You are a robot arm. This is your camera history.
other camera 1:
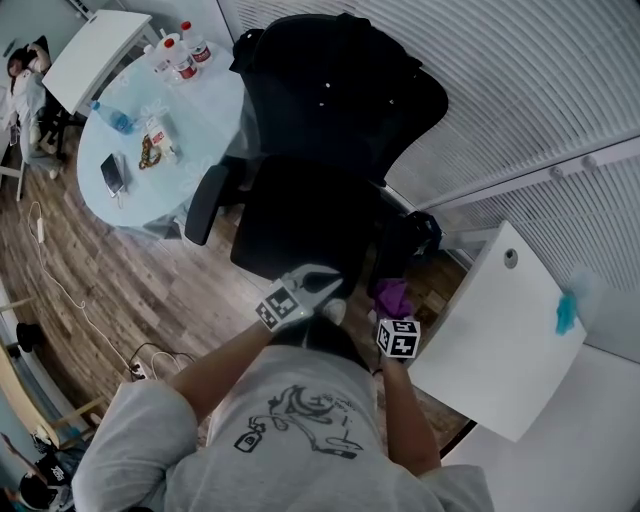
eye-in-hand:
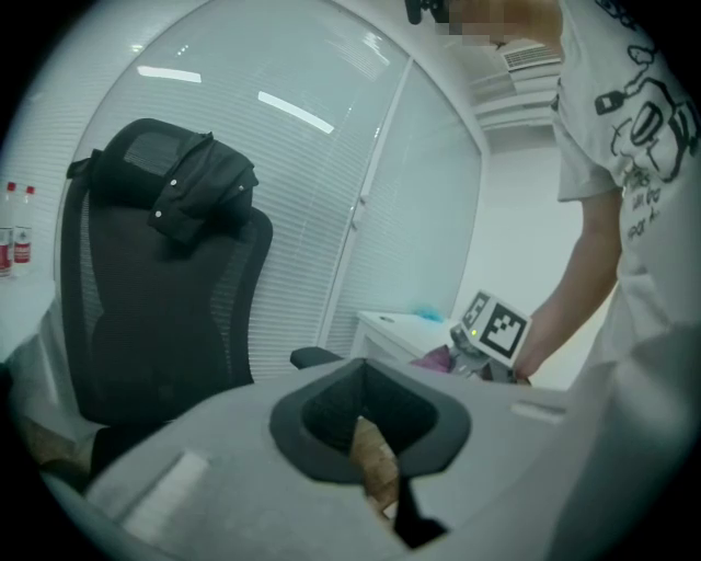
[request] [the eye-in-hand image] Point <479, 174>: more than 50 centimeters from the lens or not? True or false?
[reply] True.
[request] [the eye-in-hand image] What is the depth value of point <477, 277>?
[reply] I'd say 119.4 centimeters.
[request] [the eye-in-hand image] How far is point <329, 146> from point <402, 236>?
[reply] Around 50.5 centimeters, point to point.
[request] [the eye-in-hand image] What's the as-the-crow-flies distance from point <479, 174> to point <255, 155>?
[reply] That's roughly 178.6 centimeters.
